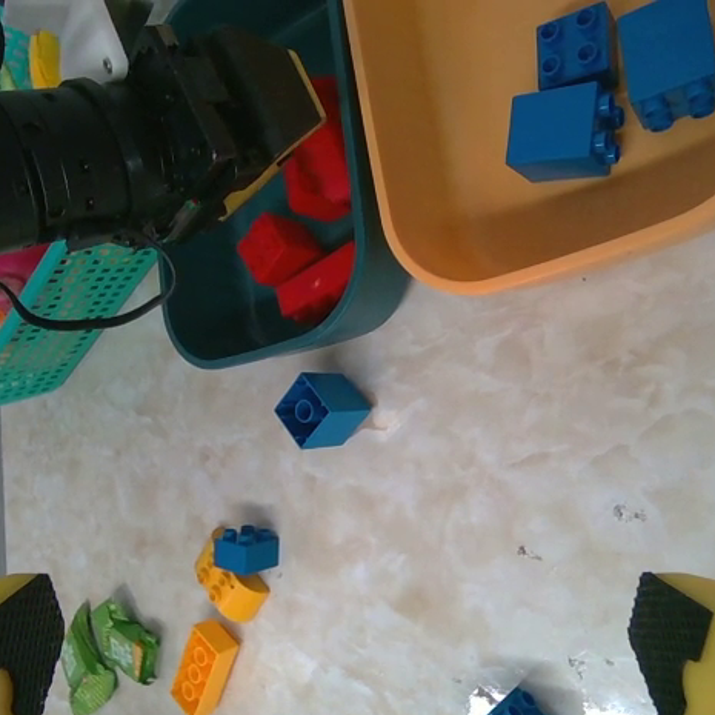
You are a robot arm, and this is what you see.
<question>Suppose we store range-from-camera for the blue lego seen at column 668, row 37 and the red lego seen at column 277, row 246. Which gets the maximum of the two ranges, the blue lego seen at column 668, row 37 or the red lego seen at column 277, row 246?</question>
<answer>the red lego</answer>
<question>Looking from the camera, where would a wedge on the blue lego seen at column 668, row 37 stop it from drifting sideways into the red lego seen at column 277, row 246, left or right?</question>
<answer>left</answer>
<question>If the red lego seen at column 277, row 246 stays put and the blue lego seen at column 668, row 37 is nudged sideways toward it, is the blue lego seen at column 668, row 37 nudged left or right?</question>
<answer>left</answer>
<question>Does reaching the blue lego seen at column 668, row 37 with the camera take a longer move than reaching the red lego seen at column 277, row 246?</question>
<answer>no</answer>
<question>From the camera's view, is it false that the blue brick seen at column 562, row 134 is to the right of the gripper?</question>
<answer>no</answer>
